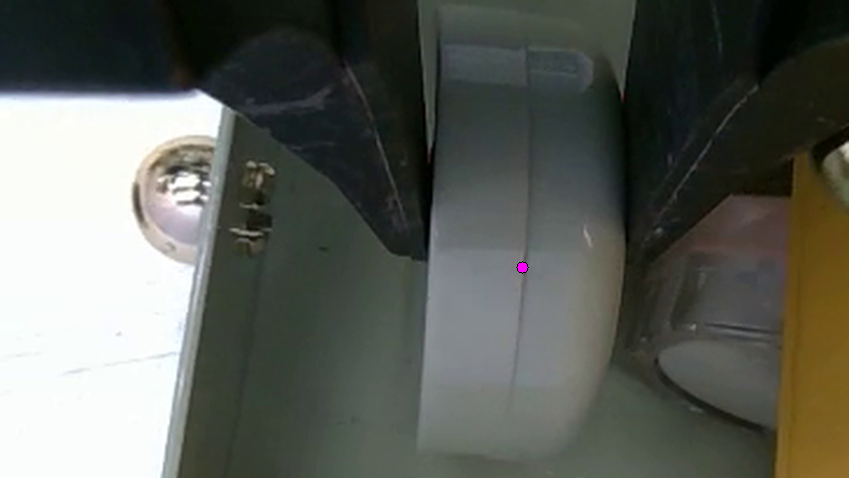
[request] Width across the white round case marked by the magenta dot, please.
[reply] 28 millimetres.
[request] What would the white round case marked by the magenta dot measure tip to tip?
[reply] 69 millimetres.
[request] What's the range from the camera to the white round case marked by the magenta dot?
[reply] 129 millimetres.
